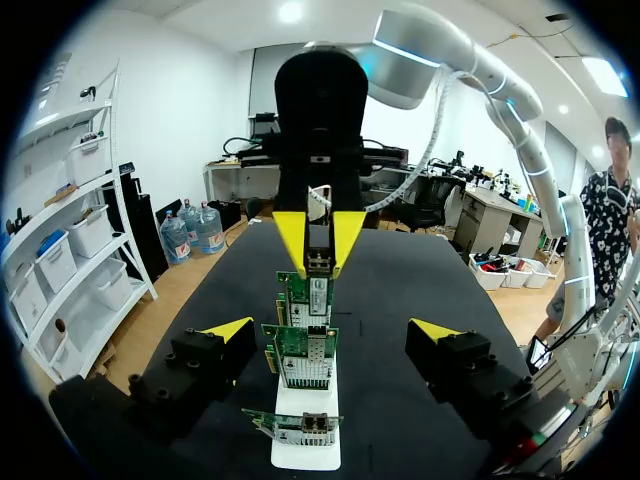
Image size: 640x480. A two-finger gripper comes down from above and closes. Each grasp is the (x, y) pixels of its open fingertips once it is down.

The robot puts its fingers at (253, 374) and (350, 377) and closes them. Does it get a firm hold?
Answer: No

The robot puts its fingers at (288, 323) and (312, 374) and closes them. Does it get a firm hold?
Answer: Yes

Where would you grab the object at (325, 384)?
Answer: [[252, 341], [349, 350]]

